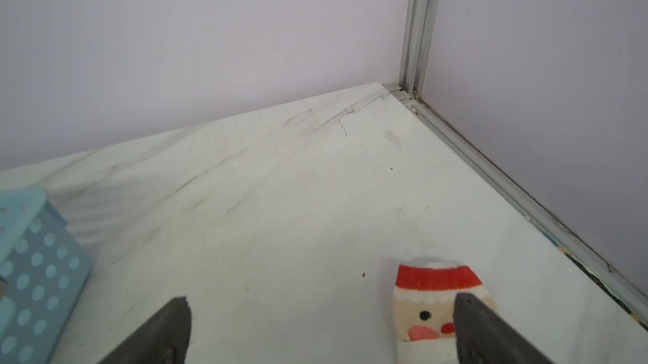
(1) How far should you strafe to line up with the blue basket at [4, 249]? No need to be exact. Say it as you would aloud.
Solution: Left: nineteen centimetres.
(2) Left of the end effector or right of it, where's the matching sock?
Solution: Right.
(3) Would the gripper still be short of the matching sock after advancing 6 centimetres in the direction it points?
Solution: Yes.
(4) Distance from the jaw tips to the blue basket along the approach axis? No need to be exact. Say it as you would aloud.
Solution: Six centimetres.
